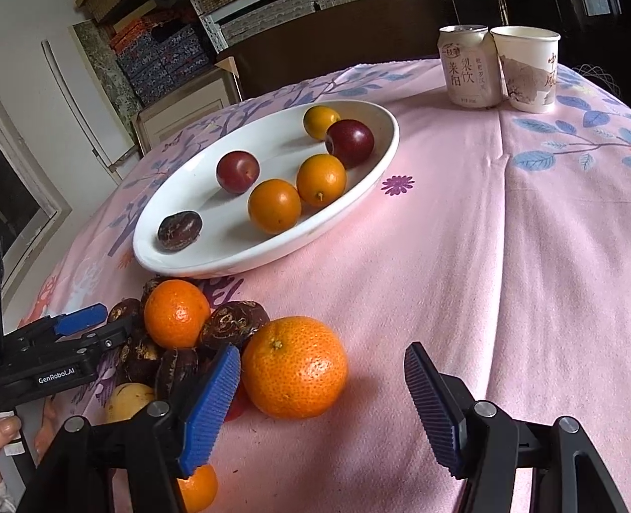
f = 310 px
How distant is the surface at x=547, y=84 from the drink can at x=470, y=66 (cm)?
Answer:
8.2
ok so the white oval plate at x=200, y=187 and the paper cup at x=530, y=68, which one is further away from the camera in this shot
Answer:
white oval plate
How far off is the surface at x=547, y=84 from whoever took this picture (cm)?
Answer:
19.9
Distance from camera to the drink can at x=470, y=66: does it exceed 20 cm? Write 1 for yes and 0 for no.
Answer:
1
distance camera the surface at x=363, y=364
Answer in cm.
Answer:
13.9
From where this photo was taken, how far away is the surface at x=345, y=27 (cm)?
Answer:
88.2
